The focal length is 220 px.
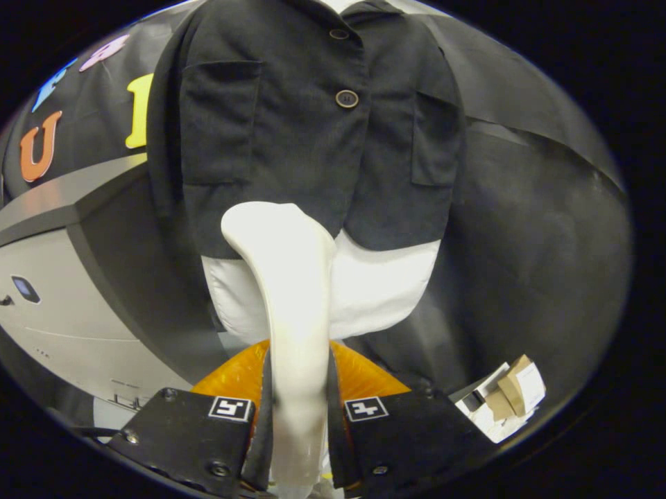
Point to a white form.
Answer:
[388,290]

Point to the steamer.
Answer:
(288,277)

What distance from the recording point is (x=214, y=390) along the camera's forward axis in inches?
2.63

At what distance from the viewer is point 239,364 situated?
0.095 m

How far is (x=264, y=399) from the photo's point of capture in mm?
69

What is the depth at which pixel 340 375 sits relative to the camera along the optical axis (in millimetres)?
95

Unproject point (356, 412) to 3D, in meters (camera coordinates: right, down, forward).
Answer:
(0.011, 0.066, 0.058)

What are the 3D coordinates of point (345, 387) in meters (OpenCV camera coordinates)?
(0.008, 0.072, 0.084)

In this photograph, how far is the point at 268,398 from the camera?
71 mm

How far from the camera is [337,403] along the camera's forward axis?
6.8 cm

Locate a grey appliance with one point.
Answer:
(62, 312)

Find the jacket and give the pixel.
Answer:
[298, 125]

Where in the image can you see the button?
(347,98)

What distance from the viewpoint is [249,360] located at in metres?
0.102

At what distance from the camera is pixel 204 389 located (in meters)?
0.065
